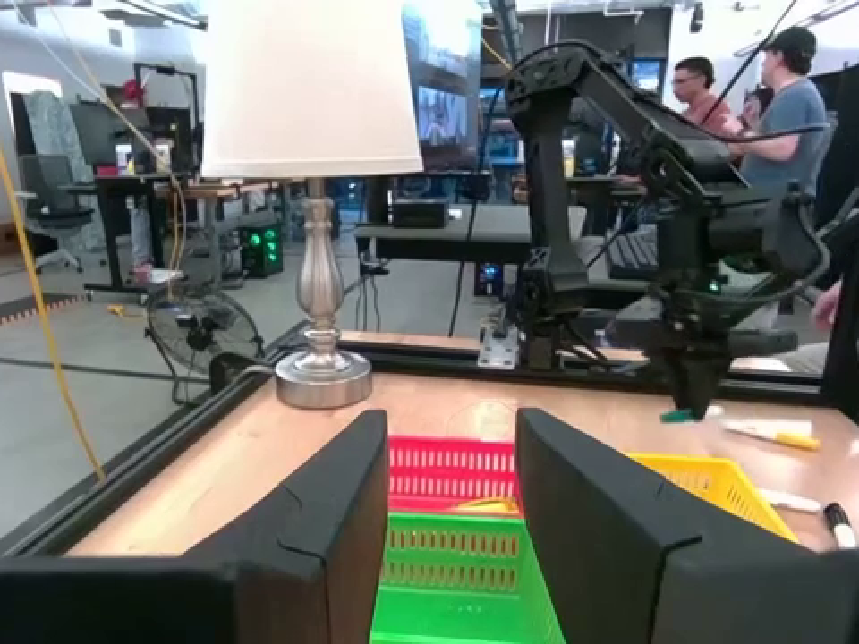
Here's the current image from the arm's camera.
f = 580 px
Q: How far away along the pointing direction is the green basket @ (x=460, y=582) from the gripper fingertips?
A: About 22.7cm.
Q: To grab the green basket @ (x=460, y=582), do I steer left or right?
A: I'd say right.
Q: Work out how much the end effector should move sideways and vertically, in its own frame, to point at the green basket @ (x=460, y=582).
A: You'd move 3.8cm to the right and 25.4cm down.
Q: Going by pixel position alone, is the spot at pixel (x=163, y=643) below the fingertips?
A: Yes.
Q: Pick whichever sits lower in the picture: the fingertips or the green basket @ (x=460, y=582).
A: The green basket @ (x=460, y=582) is lower in the picture.
